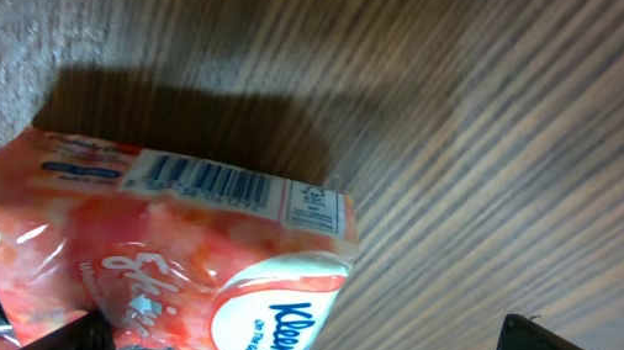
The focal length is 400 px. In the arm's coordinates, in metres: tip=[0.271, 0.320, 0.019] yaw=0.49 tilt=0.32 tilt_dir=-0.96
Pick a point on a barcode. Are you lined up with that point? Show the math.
Barcode: pixel (237, 186)
Spot straight below the gripper: (305, 330)
Gap right in the picture: about -0.014 m
Gap up in the picture: about 0.031 m
Picture right, in the arm's axes = (cos(yaw), sin(yaw)) = (cos(0.49), sin(0.49)) = (0.882, 0.471)
Picture up, in the arm's axes = (-sin(yaw), cos(yaw)) = (-0.471, 0.882)
Move = gap right * picture right + gap up * picture up = -0.014 * (0.882, 0.471) + 0.031 * (-0.471, 0.882) = (-0.027, 0.021) m
Goal = tip + move = (0.271, 0.320) + (-0.027, 0.021) = (0.244, 0.341) m
Distance to move = sqrt((-0.027)^2 + 0.021^2) = 0.034 m
Lined up (within 0.02 m)? 0.034 >= 0.02, so no
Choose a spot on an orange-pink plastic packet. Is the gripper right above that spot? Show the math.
Orange-pink plastic packet: pixel (181, 242)
Spot straight below the gripper: (305, 330)
Gap right in the picture: about -0.024 m
Gap up in the picture: about 0.030 m
Picture right, in the arm's axes = (cos(yaw), sin(yaw)) = (cos(0.49), sin(0.49)) = (0.882, 0.471)
Picture up, in the arm's axes = (-sin(yaw), cos(yaw)) = (-0.471, 0.882)
Move = gap right * picture right + gap up * picture up = -0.024 * (0.882, 0.471) + 0.030 * (-0.471, 0.882) = (-0.035, 0.015) m
Goal = tip + move = (0.271, 0.320) + (-0.035, 0.015) = (0.236, 0.335) m
Distance to move = sqrt((-0.035)^2 + 0.015^2) = 0.038 m
Lined up (within 0.02 m)? 0.038 >= 0.02, so no
